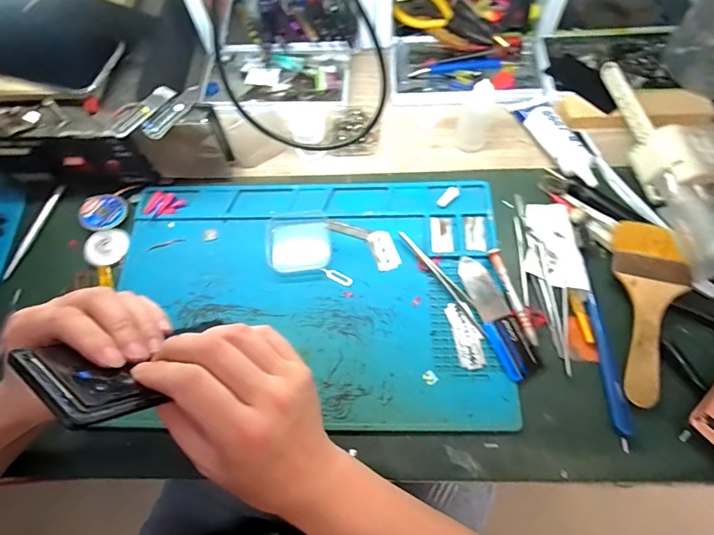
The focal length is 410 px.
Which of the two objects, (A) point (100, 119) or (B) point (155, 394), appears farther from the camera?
(A) point (100, 119)

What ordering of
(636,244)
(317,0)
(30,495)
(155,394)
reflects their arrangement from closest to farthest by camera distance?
1. (155,394)
2. (636,244)
3. (317,0)
4. (30,495)

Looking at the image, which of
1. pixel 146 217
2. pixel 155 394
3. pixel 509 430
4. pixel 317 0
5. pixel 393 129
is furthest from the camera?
pixel 317 0

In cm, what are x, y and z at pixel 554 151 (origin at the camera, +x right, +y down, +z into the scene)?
(20.6, -12.1, 43.0)

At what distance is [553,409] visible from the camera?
34.8cm

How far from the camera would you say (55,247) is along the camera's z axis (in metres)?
0.428

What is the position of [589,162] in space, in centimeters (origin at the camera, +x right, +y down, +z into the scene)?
(23.3, -10.5, 41.3)

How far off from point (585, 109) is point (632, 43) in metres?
0.141

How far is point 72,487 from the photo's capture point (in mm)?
1082

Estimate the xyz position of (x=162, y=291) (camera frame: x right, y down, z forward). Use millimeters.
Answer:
(-190, 23, 402)

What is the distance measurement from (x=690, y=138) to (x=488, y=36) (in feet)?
0.810

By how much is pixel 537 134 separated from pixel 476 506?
0.470m

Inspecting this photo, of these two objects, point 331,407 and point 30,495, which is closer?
point 331,407

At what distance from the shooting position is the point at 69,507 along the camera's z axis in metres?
1.077

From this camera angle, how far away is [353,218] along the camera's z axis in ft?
1.404

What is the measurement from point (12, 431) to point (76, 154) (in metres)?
0.251

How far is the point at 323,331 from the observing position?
1.259 ft

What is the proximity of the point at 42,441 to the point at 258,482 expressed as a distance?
9.32 inches

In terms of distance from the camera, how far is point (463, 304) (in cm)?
38.5

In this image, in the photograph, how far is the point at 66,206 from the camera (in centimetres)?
44.1

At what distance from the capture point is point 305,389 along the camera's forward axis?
10.24 inches

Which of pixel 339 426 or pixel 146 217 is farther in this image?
pixel 146 217

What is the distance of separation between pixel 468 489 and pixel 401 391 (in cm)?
27.5
